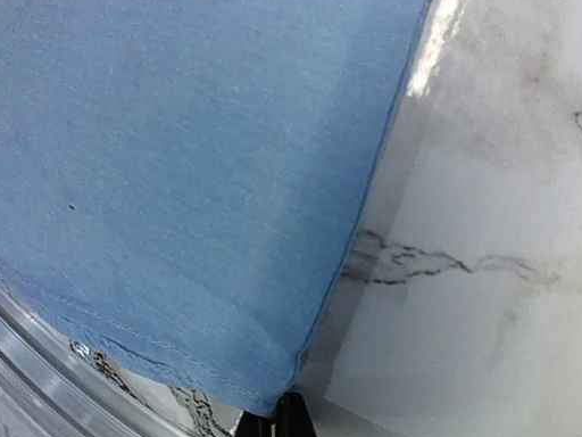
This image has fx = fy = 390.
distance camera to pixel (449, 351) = 80 millimetres.
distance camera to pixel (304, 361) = 91 millimetres.
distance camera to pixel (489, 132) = 70 millimetres.
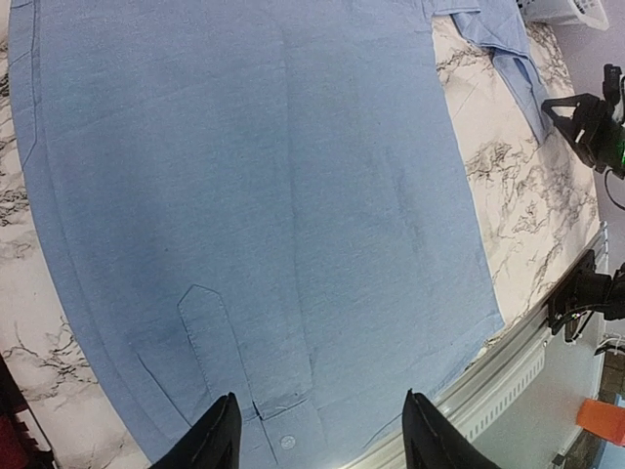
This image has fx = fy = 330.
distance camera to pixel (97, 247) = 176 millimetres.
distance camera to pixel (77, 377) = 171 millimetres.
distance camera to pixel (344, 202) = 240 millimetres.
